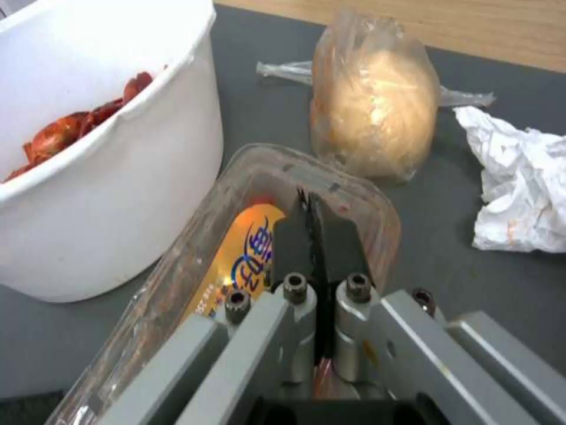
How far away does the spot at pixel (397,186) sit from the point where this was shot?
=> 20.7 cm.
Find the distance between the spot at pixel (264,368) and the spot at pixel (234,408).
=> 1.3 cm.
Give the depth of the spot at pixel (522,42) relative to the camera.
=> 27.7 cm.
